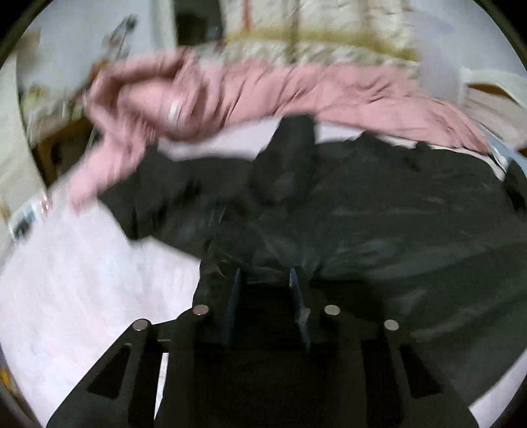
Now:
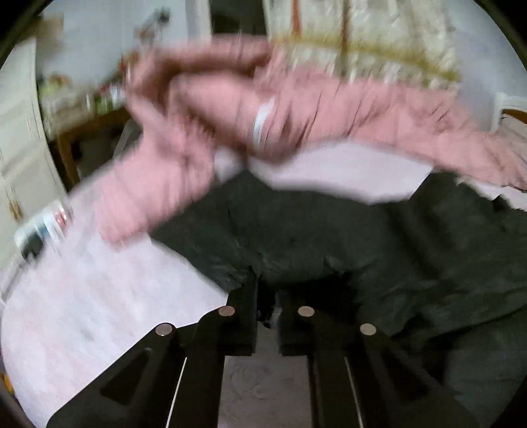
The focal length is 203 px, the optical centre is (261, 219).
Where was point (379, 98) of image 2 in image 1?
[306, 78]
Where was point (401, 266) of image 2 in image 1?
[231, 189]
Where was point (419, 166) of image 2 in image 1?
[336, 131]
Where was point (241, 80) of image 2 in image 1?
[165, 83]
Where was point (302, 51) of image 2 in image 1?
[252, 45]
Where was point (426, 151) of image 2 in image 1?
[348, 118]
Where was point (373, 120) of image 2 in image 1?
[297, 97]
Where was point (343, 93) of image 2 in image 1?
[266, 79]
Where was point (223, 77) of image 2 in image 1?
[153, 83]
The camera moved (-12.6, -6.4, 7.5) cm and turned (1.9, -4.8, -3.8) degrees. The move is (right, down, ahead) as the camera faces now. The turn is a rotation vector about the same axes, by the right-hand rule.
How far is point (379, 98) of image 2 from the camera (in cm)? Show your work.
In image 1: (306, 78)
Lens distortion: too large to triangulate
Depth ≈ 41.9 cm
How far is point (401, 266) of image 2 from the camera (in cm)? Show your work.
In image 1: (231, 189)
Lens distortion: too large to triangulate
Depth ≈ 13.4 cm
